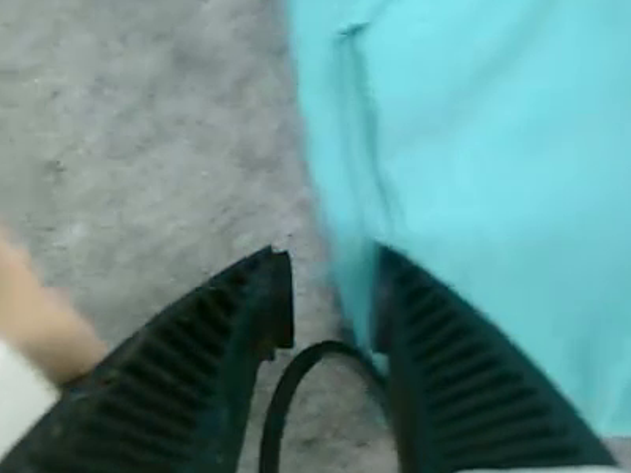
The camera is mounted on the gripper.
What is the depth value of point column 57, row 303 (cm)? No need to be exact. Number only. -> 14
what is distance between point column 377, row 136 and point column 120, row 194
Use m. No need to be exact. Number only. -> 0.05
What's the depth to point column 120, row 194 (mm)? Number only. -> 130
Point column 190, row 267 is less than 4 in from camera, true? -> no
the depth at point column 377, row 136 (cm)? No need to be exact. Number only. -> 12
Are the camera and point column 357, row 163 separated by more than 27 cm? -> no
